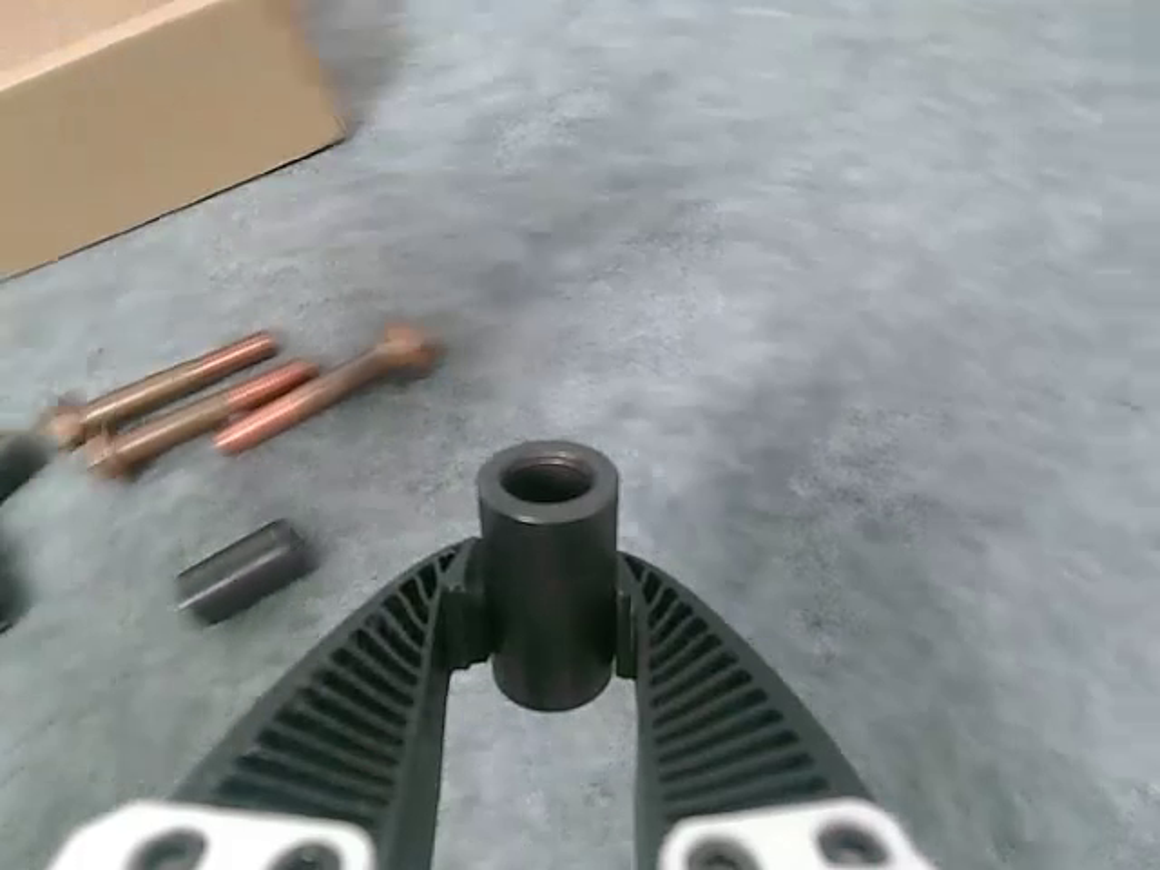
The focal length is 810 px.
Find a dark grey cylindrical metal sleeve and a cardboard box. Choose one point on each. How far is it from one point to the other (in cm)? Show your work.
Dark grey cylindrical metal sleeve: at (533, 662), depth ≈ 12.1 cm
Cardboard box: at (142, 107), depth ≈ 26.8 cm
Gap across the image ≈ 19.8 cm
Depth gap = 26.8 − 12.1 = 14.7 cm
Straight-line distance = √(gap across the image² + depth gap²) = √(19.8² + 14.7²) = 24.7 cm
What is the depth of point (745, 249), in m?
0.273
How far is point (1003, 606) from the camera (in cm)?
21.8
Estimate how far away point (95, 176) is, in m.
0.282
